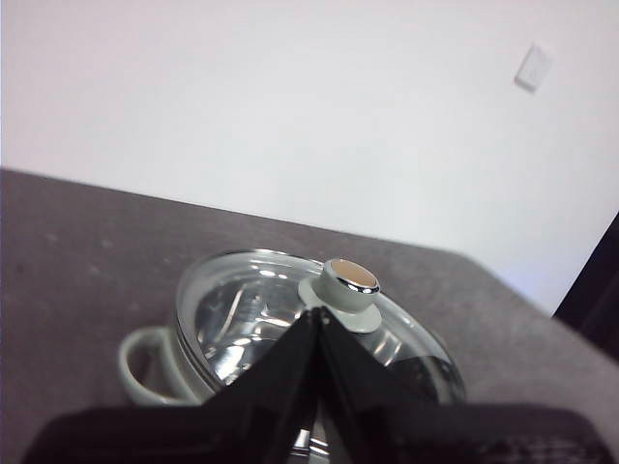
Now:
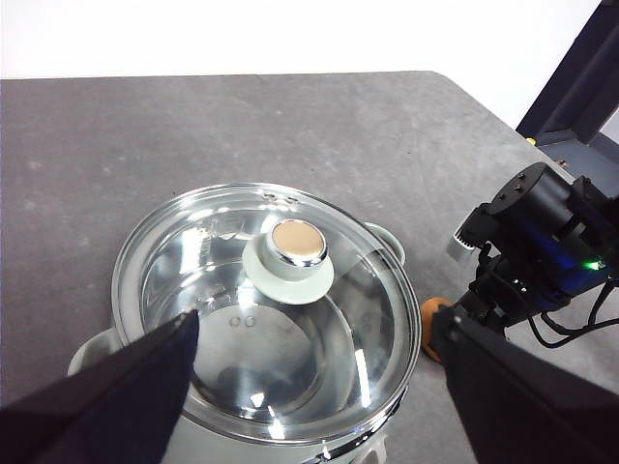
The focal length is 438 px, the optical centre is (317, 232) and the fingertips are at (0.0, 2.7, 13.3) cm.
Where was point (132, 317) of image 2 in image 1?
[189, 323]
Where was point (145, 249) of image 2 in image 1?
[205, 282]
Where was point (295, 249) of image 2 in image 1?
[349, 277]
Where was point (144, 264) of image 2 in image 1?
[204, 292]
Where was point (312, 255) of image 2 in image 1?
[364, 286]
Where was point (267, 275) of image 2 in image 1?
[319, 302]
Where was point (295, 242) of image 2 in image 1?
[349, 273]
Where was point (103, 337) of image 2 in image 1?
[156, 337]
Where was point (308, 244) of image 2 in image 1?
[361, 277]
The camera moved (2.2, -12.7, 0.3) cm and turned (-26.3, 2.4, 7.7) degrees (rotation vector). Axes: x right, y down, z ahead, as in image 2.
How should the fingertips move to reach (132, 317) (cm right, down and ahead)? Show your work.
Match in image 1: (189, 323)
Lens distortion: small
Without the rotation = (189, 323) rotated by (26.3, -2.4, -7.7) degrees = (168, 137)
Parallax in y = 137 − 317 = -180 px
Pixels from centre = 137 − 232 = -95 px
Depth = (focal length × move down − pixels from centre × move ahead) ÷ parallax = (438 × (-12.7) − (-95) × 0.3) ÷ (-180) = (-5562.6 − (-28.5)) ÷ (-180) = -5534.1 ÷ (-180) = 30.7 cm
Right of the camera = (x − centre x) × depth ÷ focal length = (132 − 317) × 30.7 ÷ 438 = -13.0 cm
Down from the camera = (y − centre y) × depth ÷ focal length = (317 − 232) × 30.7 ÷ 438 = 6.0 cm
Offset = (right, down, depth) − fingertips = (-13.0, 6.0, 30.7) − (0.0, 2.7, 13.3) = (-13.0, 3.3, 17.4) cm
Between the fingers? no
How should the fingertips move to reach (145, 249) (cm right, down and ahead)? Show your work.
Match in image 1: (205, 282)
Lens distortion: small
Without the rotation = (205, 282) rotated by (26.3, -2.4, -7.7) degrees = (173, 92)
Parallax in y = 92 − 249 = -157 px
Pixels from centre = 92 − 232 = -140 px
Depth = (focal length × move down − pixels from centre × move ahead) ÷ parallax = (438 × (-12.7) − (-140) × 0.3) ÷ (-157) = (-5562.6 − (-42)) ÷ (-157) = -5520.6 ÷ (-157) = 35.2 cm
Right of the camera = (x − centre x) × depth ÷ focal length = (145 − 317) × 35.2 ÷ 438 = -13.8 cm
Down from the camera = (y − centre y) × depth ÷ focal length = (249 − 232) × 35.2 ÷ 438 = 1.4 cm
Offset = (right, down, depth) − fingertips = (-13.8, 1.4, 35.2) − (0.0, 2.7, 13.3) = (-13.8, -1.3, 21.9) cm
Between the fingers? no
